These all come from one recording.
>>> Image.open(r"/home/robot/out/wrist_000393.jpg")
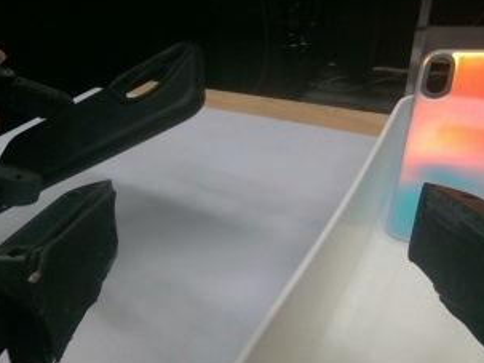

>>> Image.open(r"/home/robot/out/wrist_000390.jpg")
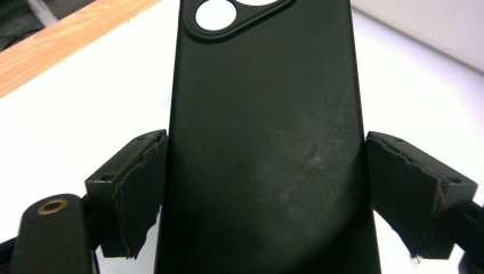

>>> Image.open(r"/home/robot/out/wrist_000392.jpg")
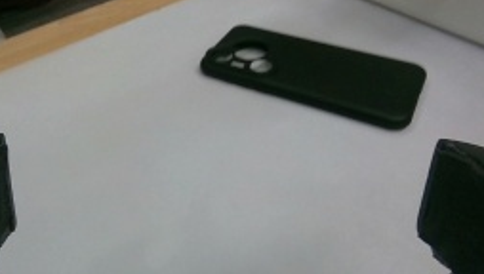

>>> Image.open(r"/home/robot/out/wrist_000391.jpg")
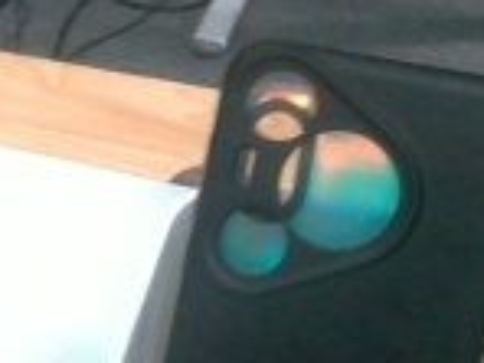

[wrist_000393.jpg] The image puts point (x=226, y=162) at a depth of 404 mm.
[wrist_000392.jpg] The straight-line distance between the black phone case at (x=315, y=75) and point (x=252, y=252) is 159 mm.
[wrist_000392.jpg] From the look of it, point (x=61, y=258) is 219 mm from the camera.
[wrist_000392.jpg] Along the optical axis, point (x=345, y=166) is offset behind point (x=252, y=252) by 49 mm.
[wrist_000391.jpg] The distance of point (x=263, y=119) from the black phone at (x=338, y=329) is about 56 mm.
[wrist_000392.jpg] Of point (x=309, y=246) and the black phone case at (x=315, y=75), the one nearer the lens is point (x=309, y=246).
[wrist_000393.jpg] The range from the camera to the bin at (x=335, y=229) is 183 mm.
